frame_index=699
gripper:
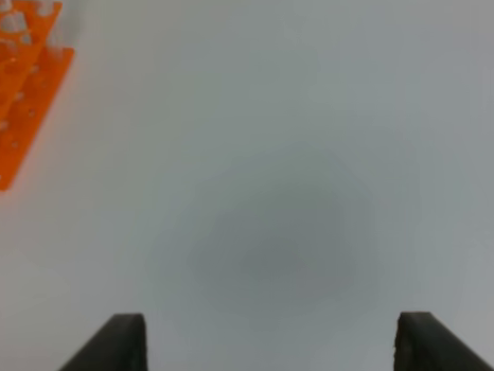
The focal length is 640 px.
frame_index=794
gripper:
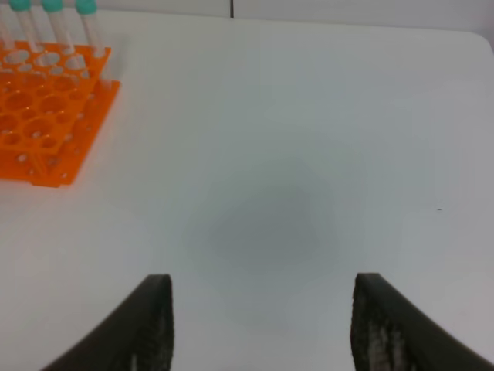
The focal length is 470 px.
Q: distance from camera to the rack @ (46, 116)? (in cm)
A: 44.6cm
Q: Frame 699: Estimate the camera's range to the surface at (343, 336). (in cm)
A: 38.4cm
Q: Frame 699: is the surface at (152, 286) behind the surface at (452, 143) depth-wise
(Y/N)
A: N
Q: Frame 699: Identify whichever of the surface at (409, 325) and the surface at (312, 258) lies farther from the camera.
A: the surface at (312, 258)
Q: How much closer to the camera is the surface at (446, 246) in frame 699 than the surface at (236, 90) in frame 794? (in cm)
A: 11.8cm
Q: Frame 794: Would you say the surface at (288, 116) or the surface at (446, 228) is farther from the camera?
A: the surface at (288, 116)
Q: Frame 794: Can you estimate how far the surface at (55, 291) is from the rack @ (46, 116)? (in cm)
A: 16.7cm
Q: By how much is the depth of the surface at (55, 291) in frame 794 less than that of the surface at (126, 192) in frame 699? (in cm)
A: 7.1cm
